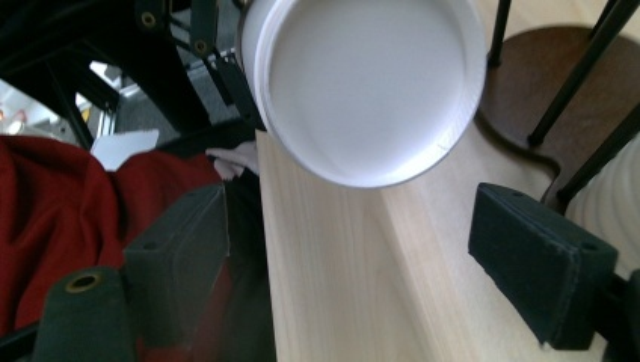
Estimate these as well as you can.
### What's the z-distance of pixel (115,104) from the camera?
1.454 metres

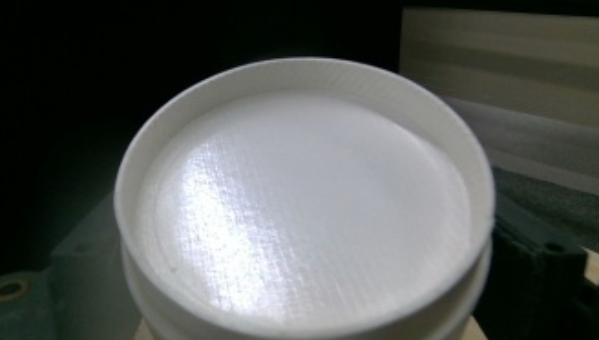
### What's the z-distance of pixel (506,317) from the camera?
0.079 metres

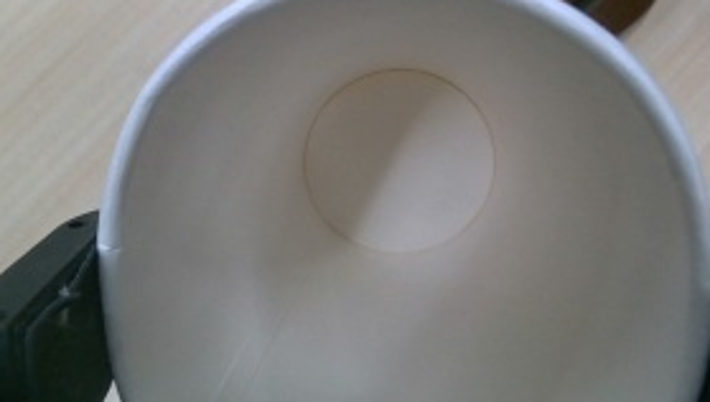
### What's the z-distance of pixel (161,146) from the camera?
0.077 metres

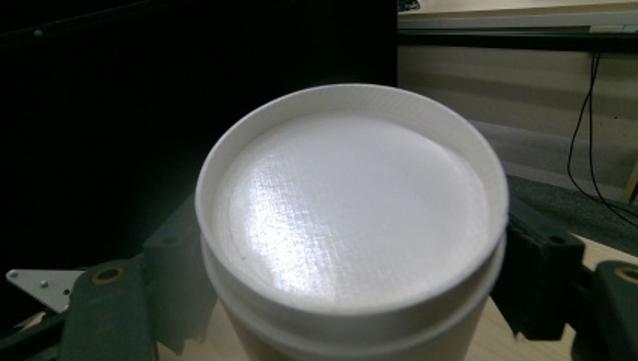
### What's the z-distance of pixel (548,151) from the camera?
1.712 metres

